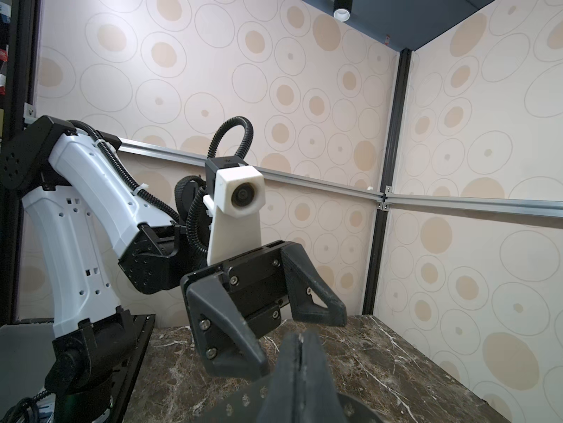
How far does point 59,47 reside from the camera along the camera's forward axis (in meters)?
0.562

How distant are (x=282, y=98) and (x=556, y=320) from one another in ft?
2.688

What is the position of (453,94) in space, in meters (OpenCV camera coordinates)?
(0.524, -0.331, 0.673)

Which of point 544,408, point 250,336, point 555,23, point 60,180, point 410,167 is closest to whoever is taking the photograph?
point 250,336

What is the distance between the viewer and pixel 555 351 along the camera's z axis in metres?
0.422

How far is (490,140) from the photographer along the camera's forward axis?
0.566 m

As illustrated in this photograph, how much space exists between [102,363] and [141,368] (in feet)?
0.612

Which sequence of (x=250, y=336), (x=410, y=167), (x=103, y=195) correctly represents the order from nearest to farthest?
(x=250, y=336), (x=103, y=195), (x=410, y=167)

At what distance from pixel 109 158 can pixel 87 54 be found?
41.2 cm

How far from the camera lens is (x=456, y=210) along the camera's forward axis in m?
0.634

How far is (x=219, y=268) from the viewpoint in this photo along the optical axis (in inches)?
8.02

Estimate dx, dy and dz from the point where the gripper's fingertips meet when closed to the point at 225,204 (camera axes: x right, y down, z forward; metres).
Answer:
(-0.049, -0.055, 0.083)

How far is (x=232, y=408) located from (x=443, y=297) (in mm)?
758

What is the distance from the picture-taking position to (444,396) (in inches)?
19.53

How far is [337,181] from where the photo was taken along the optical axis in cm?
83.0

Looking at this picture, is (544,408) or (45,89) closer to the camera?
(544,408)

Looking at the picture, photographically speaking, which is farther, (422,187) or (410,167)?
(410,167)

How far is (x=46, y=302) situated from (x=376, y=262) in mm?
961

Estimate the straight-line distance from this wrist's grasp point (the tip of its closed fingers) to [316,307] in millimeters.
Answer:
100

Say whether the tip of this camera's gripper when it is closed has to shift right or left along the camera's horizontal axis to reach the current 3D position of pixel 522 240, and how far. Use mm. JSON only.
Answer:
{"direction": "right", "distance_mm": 535}

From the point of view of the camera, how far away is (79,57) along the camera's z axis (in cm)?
57.4

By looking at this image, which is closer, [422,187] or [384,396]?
[384,396]

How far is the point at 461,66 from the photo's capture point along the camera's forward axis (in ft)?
2.156

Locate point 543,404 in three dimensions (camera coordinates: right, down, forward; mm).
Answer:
(525, 360, 429)

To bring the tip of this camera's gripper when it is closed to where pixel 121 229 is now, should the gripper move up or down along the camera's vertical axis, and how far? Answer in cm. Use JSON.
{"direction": "up", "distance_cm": 3.0}

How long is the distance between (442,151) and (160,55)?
2.716 ft

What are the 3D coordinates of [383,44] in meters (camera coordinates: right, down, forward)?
(0.380, -0.576, 0.841)
